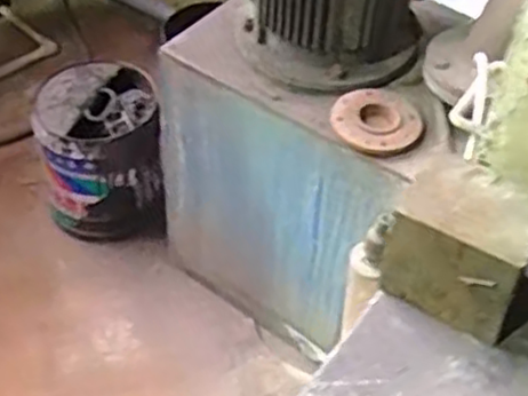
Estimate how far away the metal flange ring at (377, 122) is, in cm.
116.8
